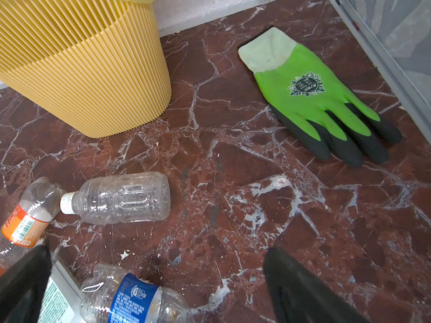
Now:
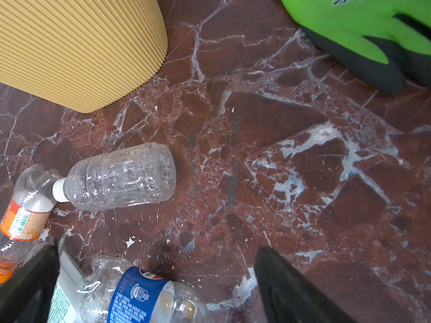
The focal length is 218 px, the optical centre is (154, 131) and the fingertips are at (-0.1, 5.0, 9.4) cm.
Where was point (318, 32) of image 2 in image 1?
[279, 110]
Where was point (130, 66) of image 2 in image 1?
[139, 107]
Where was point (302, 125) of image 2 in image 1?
[266, 174]
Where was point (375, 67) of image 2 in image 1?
[313, 141]
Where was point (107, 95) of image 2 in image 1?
[116, 125]
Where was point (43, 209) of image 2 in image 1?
[46, 219]
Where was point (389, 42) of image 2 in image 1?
[321, 127]
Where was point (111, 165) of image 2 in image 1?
[123, 185]
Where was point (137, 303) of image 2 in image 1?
[137, 300]
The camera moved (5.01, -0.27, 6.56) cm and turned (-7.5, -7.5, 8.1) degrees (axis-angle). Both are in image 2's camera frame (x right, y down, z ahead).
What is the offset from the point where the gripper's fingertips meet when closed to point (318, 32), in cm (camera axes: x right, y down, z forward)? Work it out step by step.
Same point in image 1: (279, 110)
Lens distortion: small, but non-square pixels can throw off triangulation
Estimated depth ≈ 21.9 cm
Right of the camera ≈ 16.6 cm
Down from the camera ≈ -9.4 cm
From the fingertips = (right, down, depth) - fingertips = (16.6, -9.4, 21.9) - (-0.1, 5.0, 9.4) = (16.7, -14.4, 12.5) cm
Would closing now pinch that exact spot? no
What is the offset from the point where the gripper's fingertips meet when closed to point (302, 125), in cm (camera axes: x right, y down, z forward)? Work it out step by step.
Same point in image 1: (266, 174)
Lens distortion: small
Corrected for the turn = (266, 174) rotated by (7.5, 7.5, -8.1) degrees = (306, 128)
Shift in x = 306 - 302 = 4 px, too small to triangulate
Estimated depth ≈ 21.7 cm
Right of the camera = (x - centre x) × depth / focal length = (302 - 154) × 21.7 / 218 = 14.7 cm
Down from the camera = (y - centre y) × depth / focal length = (125 - 131) × 21.7 / 218 = -0.6 cm
From the fingertips = (right, down, depth) - fingertips = (14.7, -0.6, 21.7) - (-0.1, 5.0, 9.4) = (14.8, -5.6, 12.3) cm
Would closing now pinch that exact spot? no
